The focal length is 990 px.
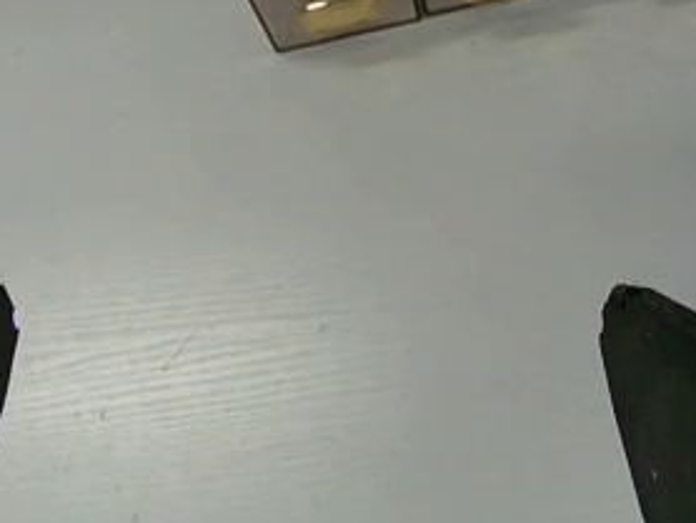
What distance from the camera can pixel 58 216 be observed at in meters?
0.495

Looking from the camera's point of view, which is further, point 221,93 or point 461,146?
point 221,93

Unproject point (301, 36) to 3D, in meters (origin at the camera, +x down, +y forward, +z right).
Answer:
(-0.114, 0.491, -0.023)

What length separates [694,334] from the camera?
0.395ft

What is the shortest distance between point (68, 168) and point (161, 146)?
5.1cm

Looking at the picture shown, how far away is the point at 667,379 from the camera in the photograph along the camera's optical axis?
4.96 inches

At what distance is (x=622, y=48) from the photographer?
46.9 centimetres

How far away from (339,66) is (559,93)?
11.0cm

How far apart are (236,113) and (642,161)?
19.7 cm

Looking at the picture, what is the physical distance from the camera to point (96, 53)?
0.527m

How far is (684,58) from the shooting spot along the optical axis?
18.14 inches

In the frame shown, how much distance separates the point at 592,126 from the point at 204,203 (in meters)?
0.188

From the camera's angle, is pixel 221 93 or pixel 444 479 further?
pixel 221 93

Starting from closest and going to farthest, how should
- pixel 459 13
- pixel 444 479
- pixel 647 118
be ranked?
pixel 444 479 < pixel 647 118 < pixel 459 13

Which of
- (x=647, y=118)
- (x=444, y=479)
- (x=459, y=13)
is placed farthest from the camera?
(x=459, y=13)

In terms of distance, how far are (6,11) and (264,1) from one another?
0.594 feet

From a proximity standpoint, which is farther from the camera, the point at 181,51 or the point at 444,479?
the point at 181,51

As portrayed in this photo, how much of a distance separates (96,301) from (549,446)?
0.219 metres

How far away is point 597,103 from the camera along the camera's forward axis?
461 mm

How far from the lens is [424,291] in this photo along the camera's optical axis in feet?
1.464

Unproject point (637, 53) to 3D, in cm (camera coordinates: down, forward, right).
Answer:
(-9.9, 46.7, 13.7)

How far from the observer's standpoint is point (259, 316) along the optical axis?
1.497ft

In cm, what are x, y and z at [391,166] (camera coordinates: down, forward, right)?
(-4.6, 47.0, 2.1)
